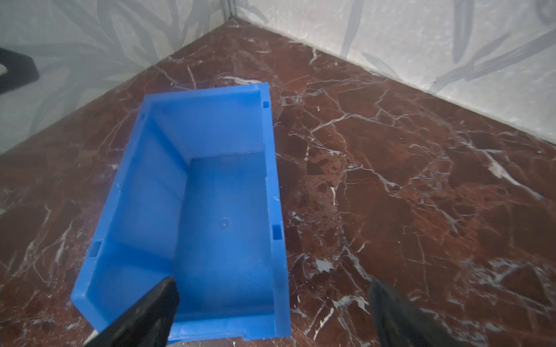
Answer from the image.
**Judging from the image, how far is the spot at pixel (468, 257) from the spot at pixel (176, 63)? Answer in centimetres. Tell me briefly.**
Straight line: 63 cm.

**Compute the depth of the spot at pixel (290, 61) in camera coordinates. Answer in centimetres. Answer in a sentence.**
It's roughly 45 cm from the lens.

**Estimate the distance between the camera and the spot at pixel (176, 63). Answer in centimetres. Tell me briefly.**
47 cm or so.

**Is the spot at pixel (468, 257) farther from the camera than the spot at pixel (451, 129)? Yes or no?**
No

